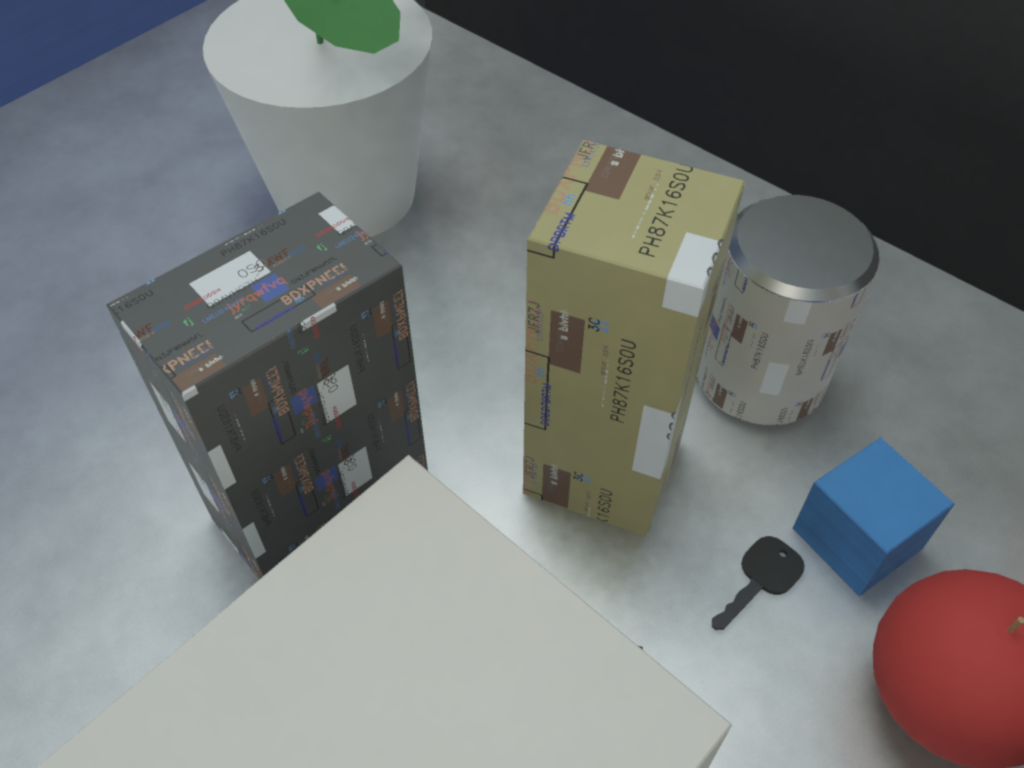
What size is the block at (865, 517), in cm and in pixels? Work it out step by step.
Real span ≈ 6.3 cm
Endpoints: (824, 559), (915, 468)
Apparent span = sqrt((915 - 824)^2 + (559 - 468)^2) = 129 px
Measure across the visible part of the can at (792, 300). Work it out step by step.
Real span ≈ 12.5 cm
Endpoints: (761, 424), (818, 198)
Apparent span = sqrt((818 - 761)^2 + (424 - 198)^2) = 233 px
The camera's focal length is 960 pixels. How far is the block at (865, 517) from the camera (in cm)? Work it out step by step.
Depth = focal length * real span / apparent span = 960 * 6.3 / 129 = 46.9 cm
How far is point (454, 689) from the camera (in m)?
0.357
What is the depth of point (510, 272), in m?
0.613
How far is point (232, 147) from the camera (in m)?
0.688
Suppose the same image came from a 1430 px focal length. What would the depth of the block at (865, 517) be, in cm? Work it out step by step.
Depth = focal length * real span / apparent span = 1430 * 6.3 / 129 = 69.8 cm
